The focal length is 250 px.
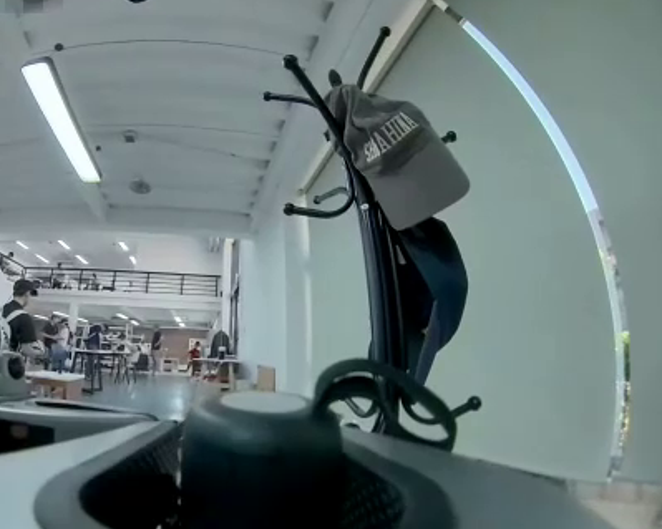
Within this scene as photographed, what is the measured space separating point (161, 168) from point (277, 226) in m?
1.319

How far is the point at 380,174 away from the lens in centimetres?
34.9

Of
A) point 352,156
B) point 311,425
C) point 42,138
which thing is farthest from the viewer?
point 42,138

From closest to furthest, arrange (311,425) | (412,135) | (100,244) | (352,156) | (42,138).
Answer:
(311,425)
(412,135)
(352,156)
(42,138)
(100,244)

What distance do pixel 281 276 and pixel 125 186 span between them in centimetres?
201.1

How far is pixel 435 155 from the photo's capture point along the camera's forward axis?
317 millimetres

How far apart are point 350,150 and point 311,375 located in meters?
1.737

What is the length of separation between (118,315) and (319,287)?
10.435ft

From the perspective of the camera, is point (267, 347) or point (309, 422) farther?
point (267, 347)

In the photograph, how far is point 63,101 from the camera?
84.2 centimetres

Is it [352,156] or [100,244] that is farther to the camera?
[100,244]

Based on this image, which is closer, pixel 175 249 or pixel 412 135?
pixel 412 135

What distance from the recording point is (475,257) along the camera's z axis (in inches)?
34.77

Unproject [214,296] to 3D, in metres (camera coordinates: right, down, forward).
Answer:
(-1.705, 0.445, 3.422)

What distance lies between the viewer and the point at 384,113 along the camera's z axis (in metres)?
0.309

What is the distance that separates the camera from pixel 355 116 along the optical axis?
12.69 inches

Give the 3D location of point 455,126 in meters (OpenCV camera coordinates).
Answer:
(0.517, -0.548, 0.985)

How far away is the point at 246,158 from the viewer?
228.1 cm

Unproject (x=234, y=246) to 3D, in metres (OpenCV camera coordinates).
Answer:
(-1.413, -0.304, 3.579)

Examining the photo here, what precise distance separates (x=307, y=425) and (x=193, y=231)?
10.609 feet

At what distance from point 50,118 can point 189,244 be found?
2.734 m

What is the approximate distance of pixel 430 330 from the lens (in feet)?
1.003

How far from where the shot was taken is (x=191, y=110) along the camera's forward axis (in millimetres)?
1640
